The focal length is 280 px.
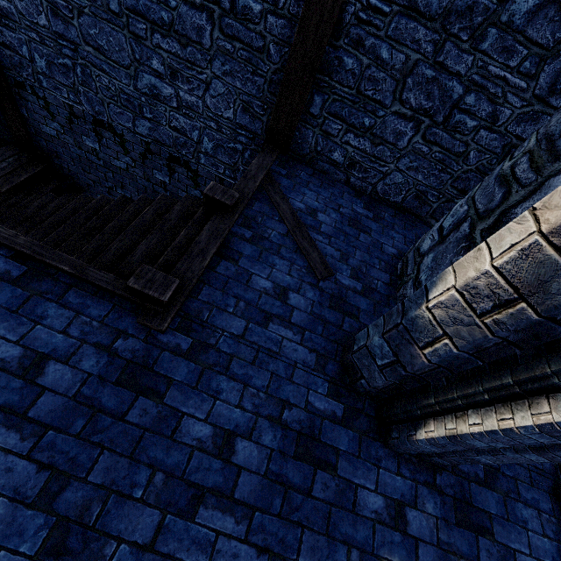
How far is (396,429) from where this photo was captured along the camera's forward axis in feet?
7.97

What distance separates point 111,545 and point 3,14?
6966 mm

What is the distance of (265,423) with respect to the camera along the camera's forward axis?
90.4 inches

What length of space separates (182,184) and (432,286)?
5249 millimetres

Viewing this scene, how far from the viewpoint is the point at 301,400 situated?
249 centimetres

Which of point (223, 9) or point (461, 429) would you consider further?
point (223, 9)

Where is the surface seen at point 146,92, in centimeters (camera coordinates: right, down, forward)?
(-215, -302, 451)

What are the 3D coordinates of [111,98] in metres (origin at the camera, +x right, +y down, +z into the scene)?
(-2.87, -3.09, 4.77)

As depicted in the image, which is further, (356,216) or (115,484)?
(356,216)

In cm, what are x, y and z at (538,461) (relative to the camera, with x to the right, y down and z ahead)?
(167, 117, 182)

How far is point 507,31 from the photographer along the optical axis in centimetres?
291

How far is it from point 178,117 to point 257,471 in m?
5.11

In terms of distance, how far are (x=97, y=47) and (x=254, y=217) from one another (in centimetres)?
370

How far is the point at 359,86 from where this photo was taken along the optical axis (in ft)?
11.9

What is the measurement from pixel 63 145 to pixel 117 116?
1878mm

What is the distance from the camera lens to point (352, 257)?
12.2 ft

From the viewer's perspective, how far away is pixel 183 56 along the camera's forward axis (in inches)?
156

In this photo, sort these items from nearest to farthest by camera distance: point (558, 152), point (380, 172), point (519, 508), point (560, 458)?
1. point (560, 458)
2. point (558, 152)
3. point (519, 508)
4. point (380, 172)

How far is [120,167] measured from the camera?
19.3ft

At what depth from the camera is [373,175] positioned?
14.5ft

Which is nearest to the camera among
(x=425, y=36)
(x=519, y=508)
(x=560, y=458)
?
(x=560, y=458)

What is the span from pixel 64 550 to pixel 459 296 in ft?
8.92

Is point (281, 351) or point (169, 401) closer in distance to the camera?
point (169, 401)
